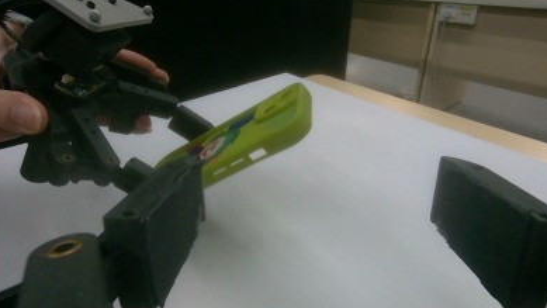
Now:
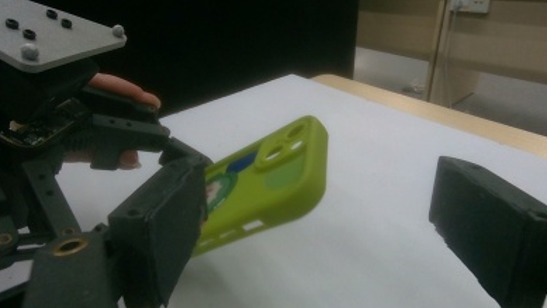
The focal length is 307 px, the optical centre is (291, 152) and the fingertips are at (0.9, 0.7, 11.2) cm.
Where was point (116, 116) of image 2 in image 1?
[135, 83]
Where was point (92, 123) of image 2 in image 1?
[117, 87]
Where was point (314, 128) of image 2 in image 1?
[301, 91]
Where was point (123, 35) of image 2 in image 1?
[150, 14]
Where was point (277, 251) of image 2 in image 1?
[277, 210]
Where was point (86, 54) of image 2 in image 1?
[127, 24]
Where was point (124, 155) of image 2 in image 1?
[139, 119]
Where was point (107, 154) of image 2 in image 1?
[125, 117]
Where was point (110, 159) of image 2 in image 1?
[127, 122]
